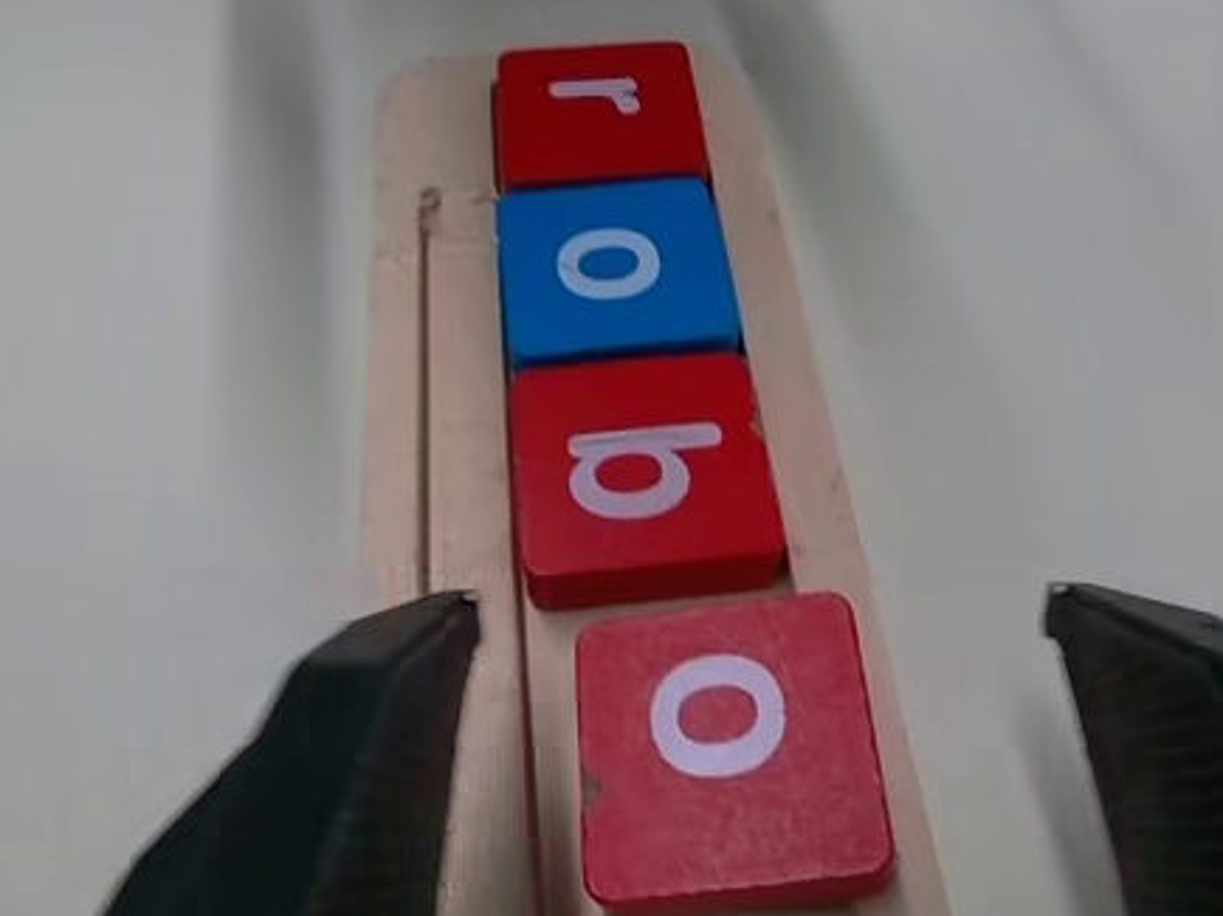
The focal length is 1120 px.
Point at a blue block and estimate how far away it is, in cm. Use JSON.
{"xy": [618, 269], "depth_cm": 15.5}
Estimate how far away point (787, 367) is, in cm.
15.5
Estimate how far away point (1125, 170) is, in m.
0.18
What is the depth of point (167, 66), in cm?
19.1
